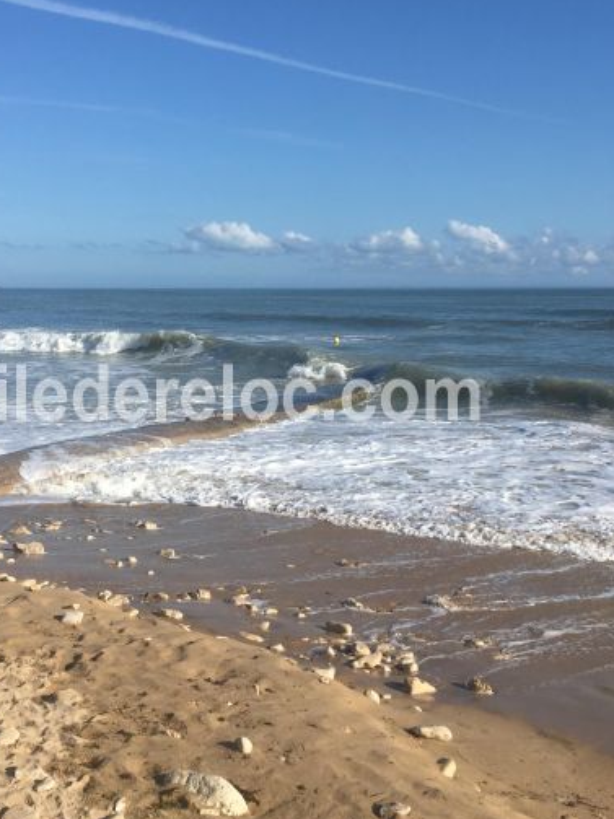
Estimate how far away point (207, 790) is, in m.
3.436
